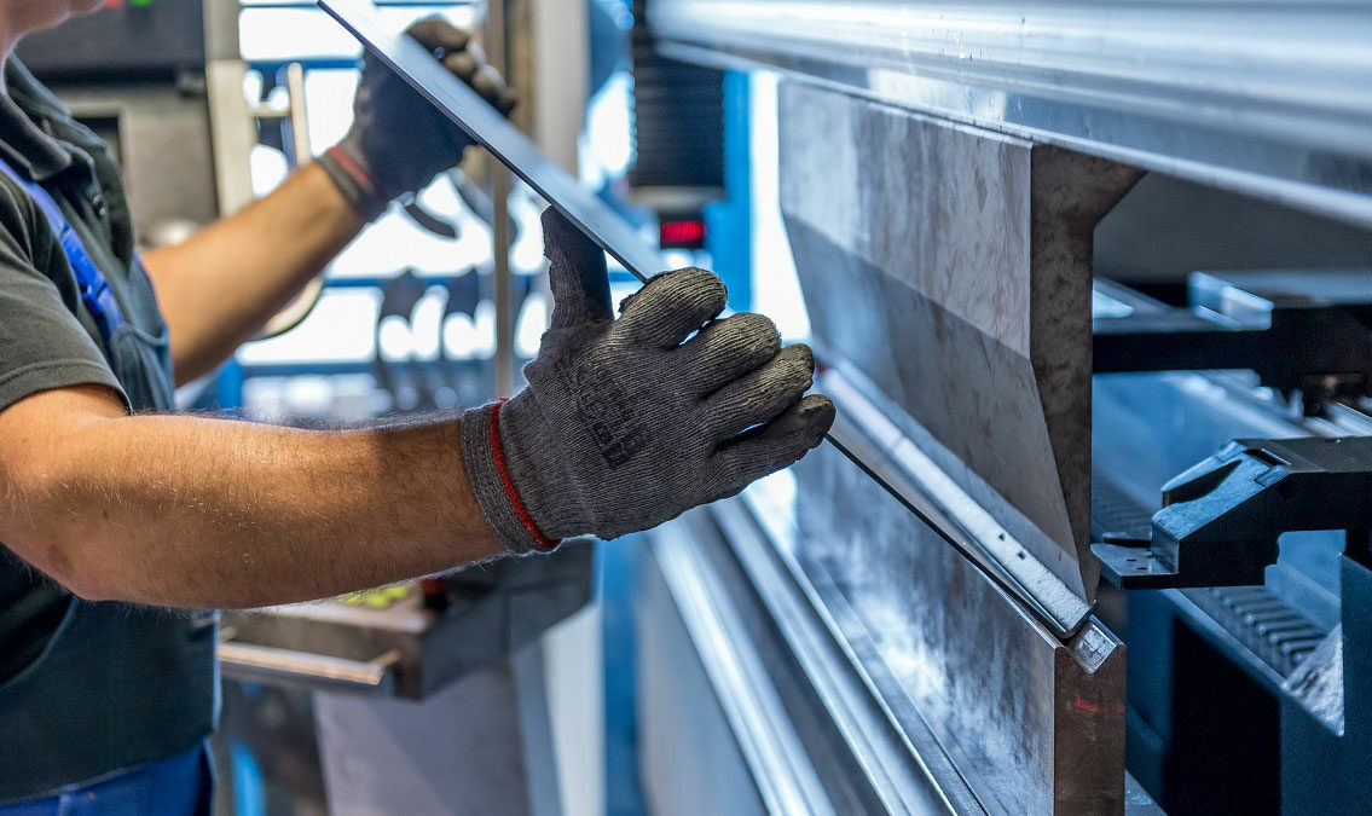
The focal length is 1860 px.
[request] Give me the depth of the gray knit glove at <636, 408>. A rough figure will do. Tell me briefly.
[reply] Somewhere near 976 mm.
